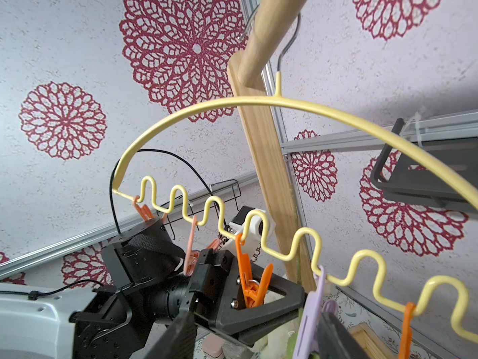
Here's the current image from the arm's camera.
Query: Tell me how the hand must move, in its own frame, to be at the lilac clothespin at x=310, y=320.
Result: right 35 mm, then down 46 mm, then forward 37 mm
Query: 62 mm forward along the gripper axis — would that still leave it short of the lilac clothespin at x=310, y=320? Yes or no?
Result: no
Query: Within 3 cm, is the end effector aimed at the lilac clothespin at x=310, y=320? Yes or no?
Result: no
